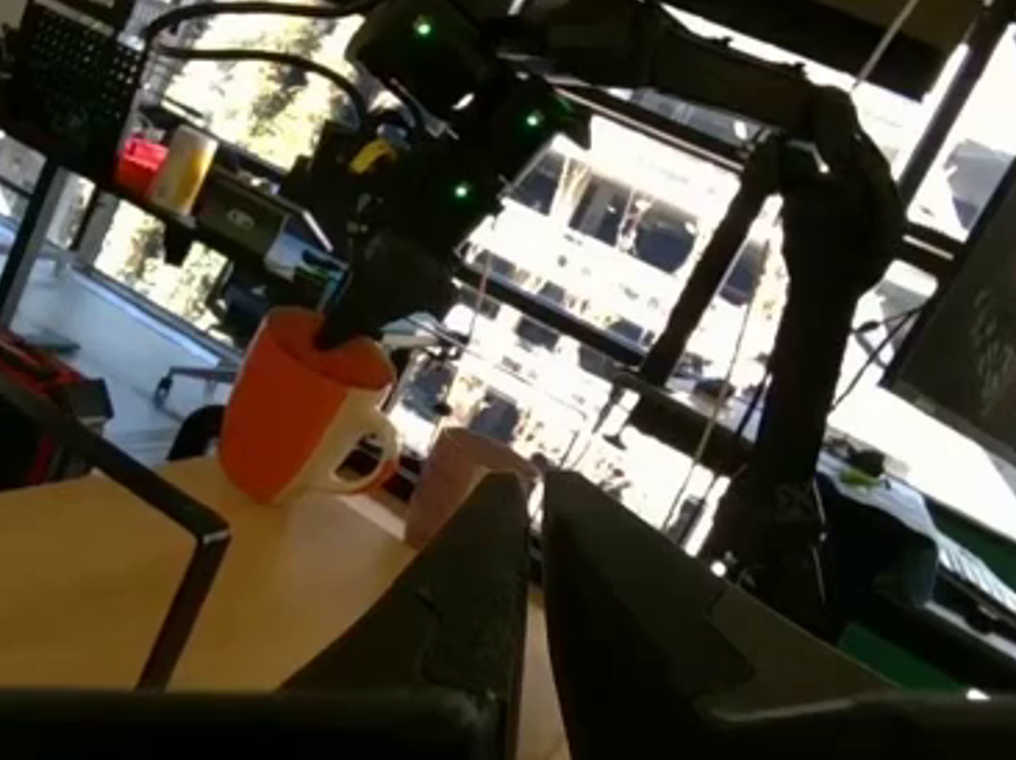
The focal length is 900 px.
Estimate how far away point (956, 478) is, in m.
3.12
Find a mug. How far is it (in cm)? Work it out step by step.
Position in the image: (309, 395)
Opposite edges: (309, 312), (309, 492)
Size in pixels = 492 − 312 = 180 px
Actual size ≈ 11.8 cm
Depth = focal length × actual size ÷ size in pixels = 900 × 11.8 ÷ 180 = 59.0 cm
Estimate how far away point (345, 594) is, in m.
0.50
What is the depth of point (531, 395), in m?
3.45
